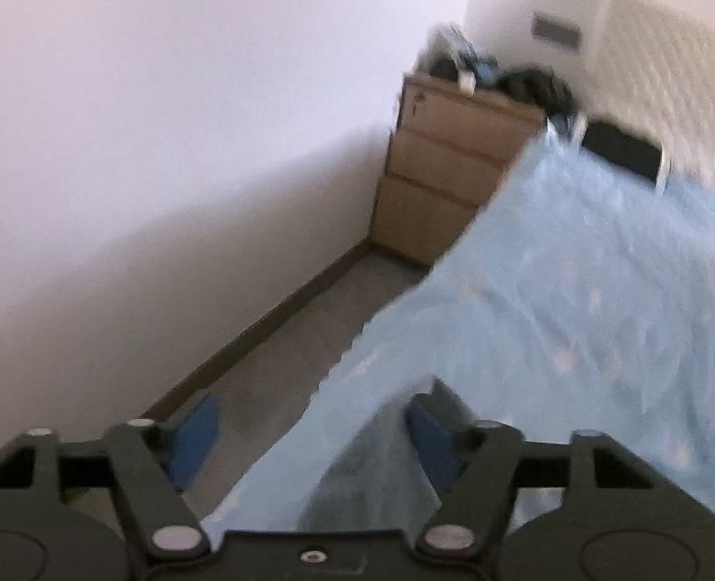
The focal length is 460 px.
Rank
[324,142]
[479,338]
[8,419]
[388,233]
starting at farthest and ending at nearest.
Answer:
[388,233]
[324,142]
[8,419]
[479,338]

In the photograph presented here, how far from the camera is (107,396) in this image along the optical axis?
0.775 metres

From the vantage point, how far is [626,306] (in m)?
0.502

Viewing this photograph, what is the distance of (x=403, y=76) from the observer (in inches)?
48.99

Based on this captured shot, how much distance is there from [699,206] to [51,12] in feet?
4.698

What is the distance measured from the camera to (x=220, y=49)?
2.152ft

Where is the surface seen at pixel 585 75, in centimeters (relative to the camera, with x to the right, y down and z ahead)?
(76.6, -70.1, 128.1)

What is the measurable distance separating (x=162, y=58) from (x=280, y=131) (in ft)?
1.142

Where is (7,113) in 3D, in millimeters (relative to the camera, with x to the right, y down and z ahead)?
(-408, -214, 403)

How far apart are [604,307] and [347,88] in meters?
0.796

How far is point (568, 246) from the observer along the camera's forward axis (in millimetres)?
599

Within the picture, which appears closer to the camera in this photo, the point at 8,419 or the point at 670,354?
the point at 670,354

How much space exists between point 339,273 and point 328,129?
489mm

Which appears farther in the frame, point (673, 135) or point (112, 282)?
point (673, 135)

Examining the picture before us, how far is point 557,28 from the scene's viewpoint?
51.37 inches

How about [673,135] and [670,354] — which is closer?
[670,354]

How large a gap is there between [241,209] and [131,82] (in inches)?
15.30

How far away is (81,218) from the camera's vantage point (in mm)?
578

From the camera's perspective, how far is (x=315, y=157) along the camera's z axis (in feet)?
3.456

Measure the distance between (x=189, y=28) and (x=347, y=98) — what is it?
52.3 centimetres

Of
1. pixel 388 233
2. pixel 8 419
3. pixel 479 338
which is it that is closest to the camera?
pixel 479 338

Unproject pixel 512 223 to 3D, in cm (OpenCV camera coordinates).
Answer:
(22.1, -9.4, 62.7)

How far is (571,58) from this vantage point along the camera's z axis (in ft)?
4.345
